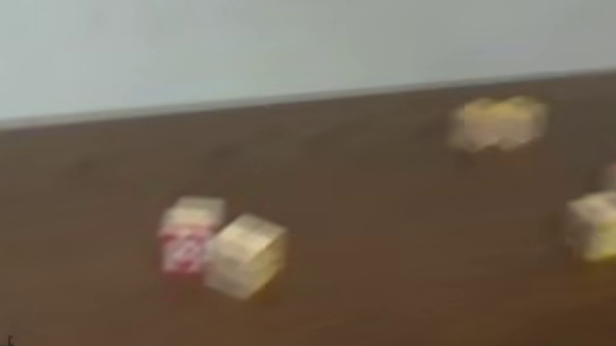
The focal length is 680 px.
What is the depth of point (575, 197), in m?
0.530
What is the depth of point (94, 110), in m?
0.617
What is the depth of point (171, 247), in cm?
41.6
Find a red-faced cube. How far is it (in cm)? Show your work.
Location: (193, 218)
Edges: (160, 228), (211, 240)
Apparent size = √((211 − 160)² + (240 − 228)²) = 52 px
Actual size ≈ 3.2 cm
Distance = focal length × actual size ÷ apparent size = 680 × 3.2 ÷ 52 = 41.8 cm
